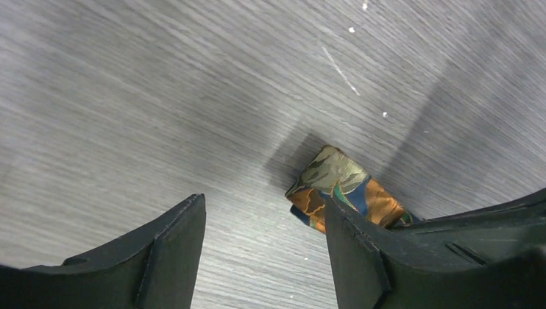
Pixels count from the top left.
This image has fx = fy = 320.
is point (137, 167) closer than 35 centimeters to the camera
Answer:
yes
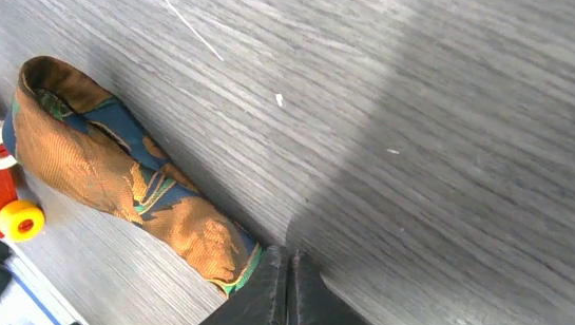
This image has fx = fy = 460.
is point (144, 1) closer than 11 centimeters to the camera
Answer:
no
